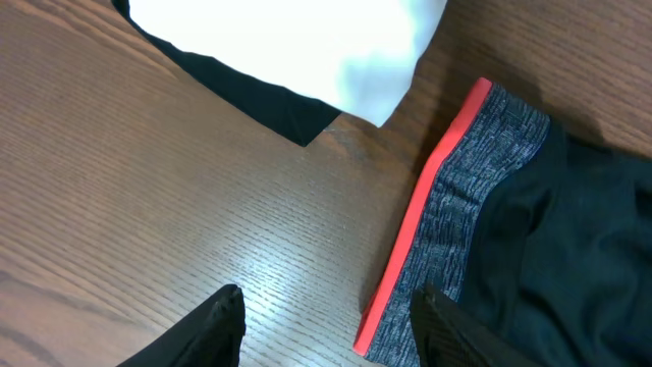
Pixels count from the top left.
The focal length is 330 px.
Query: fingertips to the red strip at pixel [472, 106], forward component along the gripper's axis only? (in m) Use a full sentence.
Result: Projected onto the approach axis, the distance from the fingertips to the red strip at pixel [472, 106] comes to 0.134 meters.
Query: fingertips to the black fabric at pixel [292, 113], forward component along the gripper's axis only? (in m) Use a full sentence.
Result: Projected onto the approach axis, the distance from the fingertips to the black fabric at pixel [292, 113] comes to 0.155 meters.
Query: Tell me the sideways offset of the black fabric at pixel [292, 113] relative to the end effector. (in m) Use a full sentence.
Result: I need to move sideways to line up with the black fabric at pixel [292, 113], and the move is 0.024 meters to the left.
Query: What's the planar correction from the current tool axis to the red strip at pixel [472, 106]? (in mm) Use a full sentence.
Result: It's 89 millimeters to the right and 26 millimeters up in the gripper's frame.
